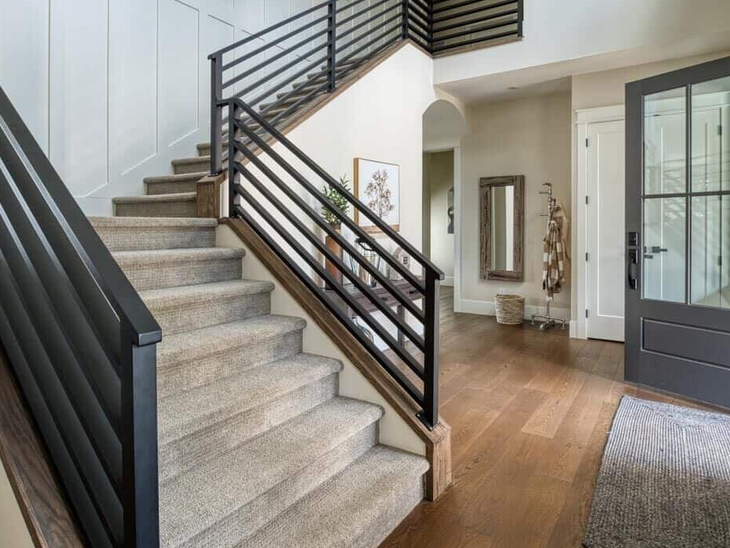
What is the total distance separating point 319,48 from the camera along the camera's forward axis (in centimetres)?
351

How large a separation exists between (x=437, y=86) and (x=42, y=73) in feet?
11.2

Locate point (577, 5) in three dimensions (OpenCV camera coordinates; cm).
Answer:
(185, -234, 406)

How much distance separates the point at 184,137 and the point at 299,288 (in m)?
2.24

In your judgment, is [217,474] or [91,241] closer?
[91,241]

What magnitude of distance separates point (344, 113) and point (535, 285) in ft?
10.8

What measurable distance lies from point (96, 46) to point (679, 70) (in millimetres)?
3904

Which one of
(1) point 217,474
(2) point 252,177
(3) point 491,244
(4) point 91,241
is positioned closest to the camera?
(4) point 91,241

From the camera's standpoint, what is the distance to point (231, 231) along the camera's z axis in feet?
8.82

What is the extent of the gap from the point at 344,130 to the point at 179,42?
1.46 m

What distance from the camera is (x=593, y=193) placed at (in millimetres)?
4737

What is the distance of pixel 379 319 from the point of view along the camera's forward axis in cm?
430

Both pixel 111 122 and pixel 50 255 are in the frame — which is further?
pixel 111 122

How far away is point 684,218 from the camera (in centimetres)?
310

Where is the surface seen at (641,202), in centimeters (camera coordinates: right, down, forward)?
(195, -51, 328)

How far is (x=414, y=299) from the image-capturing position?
4.37 metres

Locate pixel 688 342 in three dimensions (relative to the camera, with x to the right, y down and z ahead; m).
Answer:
(2.13, 0.45, 3.08)

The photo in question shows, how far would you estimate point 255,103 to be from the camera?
114 inches

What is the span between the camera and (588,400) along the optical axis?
10.3 feet

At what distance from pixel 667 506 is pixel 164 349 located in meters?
2.09

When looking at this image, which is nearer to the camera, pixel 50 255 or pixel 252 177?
pixel 50 255

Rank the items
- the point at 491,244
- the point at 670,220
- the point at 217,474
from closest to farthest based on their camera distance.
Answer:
1. the point at 217,474
2. the point at 670,220
3. the point at 491,244

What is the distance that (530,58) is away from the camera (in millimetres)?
4315
